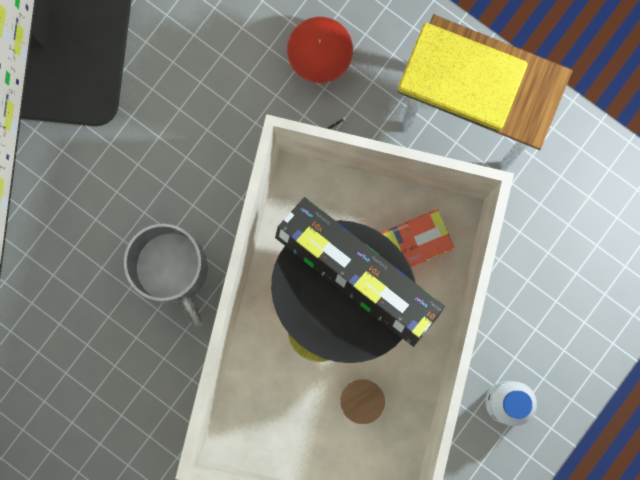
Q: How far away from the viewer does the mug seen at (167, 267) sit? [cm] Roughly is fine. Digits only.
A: 156
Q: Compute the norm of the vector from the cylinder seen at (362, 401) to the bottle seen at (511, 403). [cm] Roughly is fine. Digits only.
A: 17
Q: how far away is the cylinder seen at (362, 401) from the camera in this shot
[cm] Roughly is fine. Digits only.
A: 153
